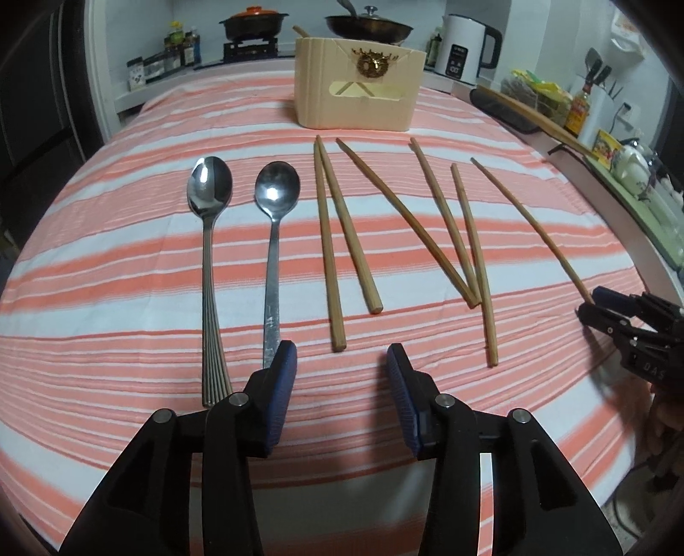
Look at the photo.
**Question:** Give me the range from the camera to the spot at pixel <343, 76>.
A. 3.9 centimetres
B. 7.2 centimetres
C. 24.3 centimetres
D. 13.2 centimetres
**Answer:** C. 24.3 centimetres

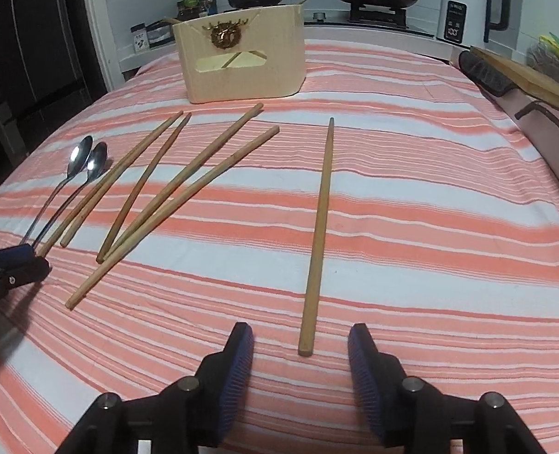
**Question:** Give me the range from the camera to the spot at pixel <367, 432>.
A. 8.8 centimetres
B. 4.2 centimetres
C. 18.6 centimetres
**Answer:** A. 8.8 centimetres

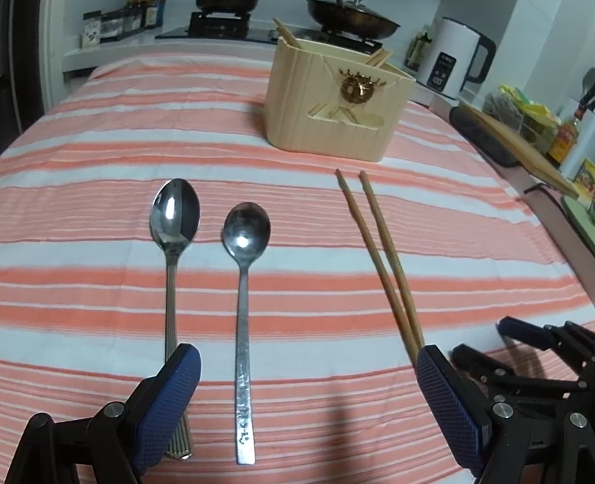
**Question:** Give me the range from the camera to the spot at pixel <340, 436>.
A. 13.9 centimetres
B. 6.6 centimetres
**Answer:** A. 13.9 centimetres

